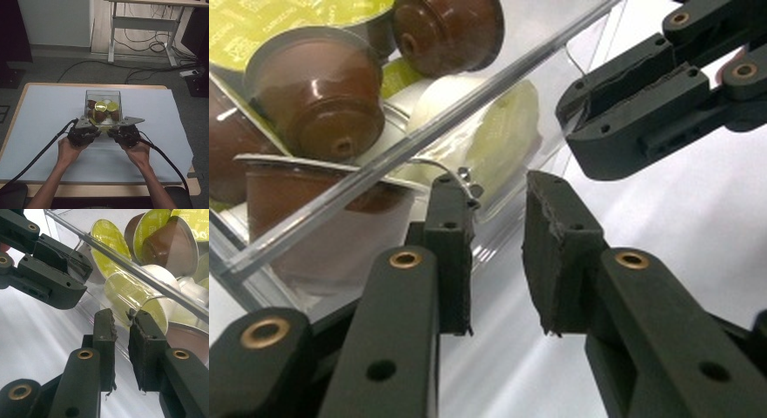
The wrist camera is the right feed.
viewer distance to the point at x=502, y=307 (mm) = 177
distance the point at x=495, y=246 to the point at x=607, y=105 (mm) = 95
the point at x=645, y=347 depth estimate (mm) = 51
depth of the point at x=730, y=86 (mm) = 101
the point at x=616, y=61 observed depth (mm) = 127
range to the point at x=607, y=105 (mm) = 128
